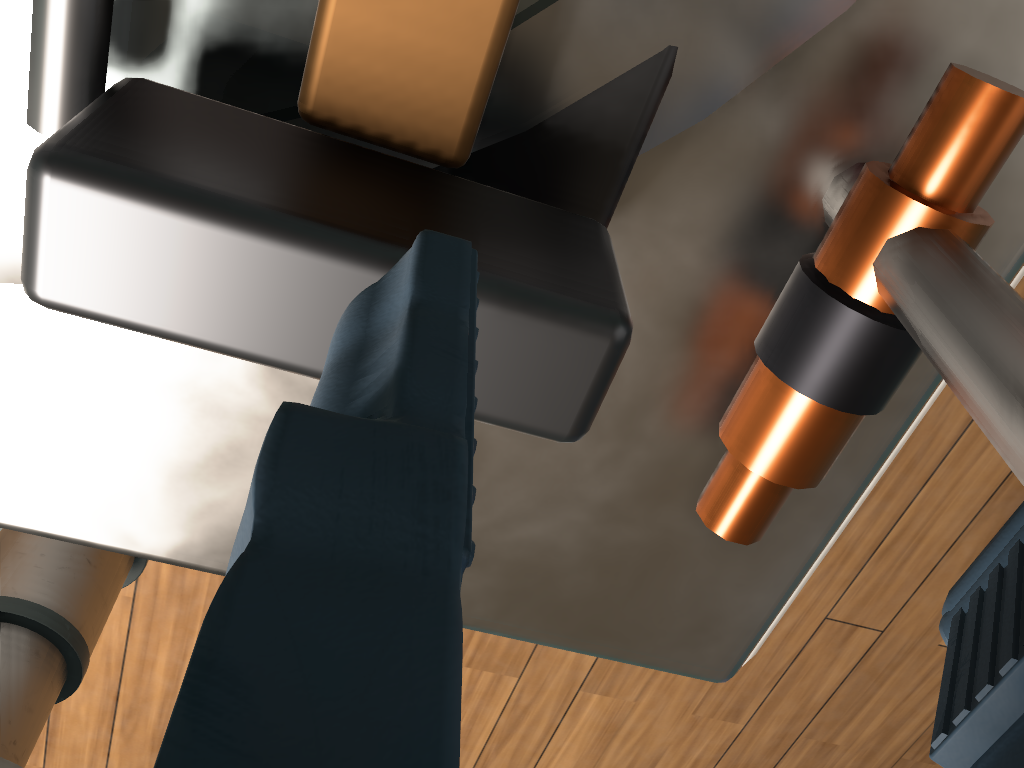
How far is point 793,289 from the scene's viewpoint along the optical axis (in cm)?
25.9

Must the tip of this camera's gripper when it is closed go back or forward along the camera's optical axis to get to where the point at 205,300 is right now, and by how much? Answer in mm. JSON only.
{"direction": "forward", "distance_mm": 29}

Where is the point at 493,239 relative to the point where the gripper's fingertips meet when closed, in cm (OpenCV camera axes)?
(0.5, -2.2, 4.5)

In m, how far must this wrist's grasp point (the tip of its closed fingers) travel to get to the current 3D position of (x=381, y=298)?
0.022

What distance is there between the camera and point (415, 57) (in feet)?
0.646

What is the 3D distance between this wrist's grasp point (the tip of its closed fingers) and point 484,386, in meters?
0.043

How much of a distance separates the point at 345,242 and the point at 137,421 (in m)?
0.175

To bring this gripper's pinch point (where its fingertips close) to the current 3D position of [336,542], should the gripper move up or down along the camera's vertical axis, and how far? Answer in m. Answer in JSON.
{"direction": "down", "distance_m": 0.022}

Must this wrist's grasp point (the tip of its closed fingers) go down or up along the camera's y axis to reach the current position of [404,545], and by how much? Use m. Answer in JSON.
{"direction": "down", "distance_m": 0.023}

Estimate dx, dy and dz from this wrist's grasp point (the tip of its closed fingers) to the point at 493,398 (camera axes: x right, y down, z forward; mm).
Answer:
(5, 12, 43)

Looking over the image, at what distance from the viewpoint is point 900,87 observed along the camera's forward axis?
0.259 meters

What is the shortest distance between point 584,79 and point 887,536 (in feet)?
5.493

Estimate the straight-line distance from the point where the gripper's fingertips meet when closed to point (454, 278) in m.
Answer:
0.022

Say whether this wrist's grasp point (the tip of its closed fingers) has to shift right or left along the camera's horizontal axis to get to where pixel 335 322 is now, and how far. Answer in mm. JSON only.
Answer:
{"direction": "left", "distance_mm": 25}

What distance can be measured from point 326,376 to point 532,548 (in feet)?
0.797

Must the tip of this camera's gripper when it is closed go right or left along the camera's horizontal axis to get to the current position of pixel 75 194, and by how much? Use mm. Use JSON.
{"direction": "left", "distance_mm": 70}

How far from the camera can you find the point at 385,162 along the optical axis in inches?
8.31

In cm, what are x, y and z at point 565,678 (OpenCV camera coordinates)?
(11.1, 61.1, 191.9)

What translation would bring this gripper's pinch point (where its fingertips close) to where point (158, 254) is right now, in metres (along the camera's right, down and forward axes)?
(-0.057, -0.016, 0.024)

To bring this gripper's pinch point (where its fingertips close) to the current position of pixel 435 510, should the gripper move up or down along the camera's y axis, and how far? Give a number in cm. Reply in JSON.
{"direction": "down", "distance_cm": 2.0}
